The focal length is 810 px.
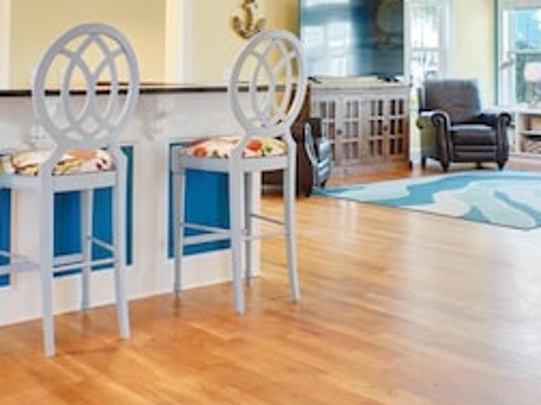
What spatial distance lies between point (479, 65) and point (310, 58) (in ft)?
9.73

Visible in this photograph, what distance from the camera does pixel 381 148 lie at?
9.16 m

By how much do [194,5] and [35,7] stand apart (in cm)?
279

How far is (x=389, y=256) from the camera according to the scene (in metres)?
4.99

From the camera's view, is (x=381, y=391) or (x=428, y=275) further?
(x=428, y=275)

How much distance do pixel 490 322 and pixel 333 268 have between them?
3.95 ft

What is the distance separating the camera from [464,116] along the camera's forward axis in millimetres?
9503

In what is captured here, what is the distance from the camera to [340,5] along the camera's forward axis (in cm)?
883

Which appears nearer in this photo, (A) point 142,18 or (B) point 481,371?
(B) point 481,371

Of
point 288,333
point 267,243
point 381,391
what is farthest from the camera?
point 267,243

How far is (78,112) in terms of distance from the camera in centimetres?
400

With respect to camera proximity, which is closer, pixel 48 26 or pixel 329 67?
pixel 48 26

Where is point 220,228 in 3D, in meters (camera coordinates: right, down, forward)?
(-0.26, 0.13, 4.37)

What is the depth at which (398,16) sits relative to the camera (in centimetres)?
940

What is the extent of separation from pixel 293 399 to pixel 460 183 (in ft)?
18.3

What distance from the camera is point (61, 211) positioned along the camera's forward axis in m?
3.90

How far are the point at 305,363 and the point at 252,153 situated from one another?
3.68 ft

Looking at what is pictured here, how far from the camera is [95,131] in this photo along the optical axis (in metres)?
3.43

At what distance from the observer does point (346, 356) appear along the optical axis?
3256 millimetres

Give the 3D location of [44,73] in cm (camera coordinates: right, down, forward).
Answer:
(-88, -51, 319)

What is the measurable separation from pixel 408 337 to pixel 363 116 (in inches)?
223

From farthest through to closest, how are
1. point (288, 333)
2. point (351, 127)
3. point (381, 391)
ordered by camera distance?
point (351, 127)
point (288, 333)
point (381, 391)

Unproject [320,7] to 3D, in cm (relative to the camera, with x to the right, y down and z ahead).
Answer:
(55, -213, 866)
